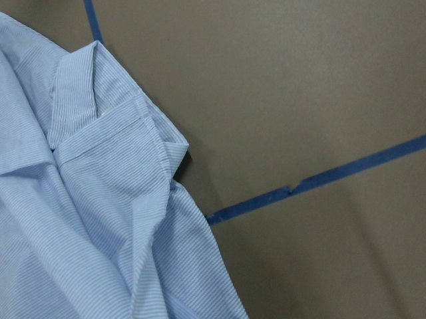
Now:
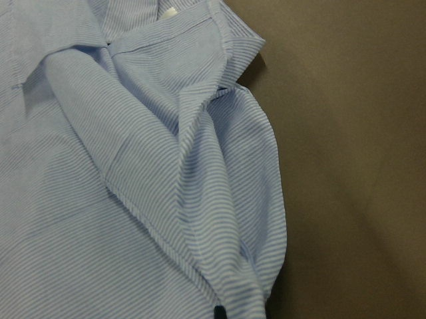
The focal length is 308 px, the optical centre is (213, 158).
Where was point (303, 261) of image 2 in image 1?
out of view
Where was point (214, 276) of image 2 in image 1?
out of view
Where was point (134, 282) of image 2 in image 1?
out of view
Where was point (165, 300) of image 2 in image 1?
out of view
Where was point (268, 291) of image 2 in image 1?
out of view
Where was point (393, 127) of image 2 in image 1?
out of view
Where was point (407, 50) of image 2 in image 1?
out of view
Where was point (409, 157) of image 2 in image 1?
out of view
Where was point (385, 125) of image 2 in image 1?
out of view
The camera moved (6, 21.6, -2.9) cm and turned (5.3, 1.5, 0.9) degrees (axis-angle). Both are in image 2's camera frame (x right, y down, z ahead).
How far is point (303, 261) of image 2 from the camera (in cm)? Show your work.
In image 1: out of view, so can't triangulate
Depth ≈ 20.2 cm
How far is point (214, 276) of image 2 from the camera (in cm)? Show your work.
In image 1: out of view, so can't triangulate
Depth ≈ 16.7 cm
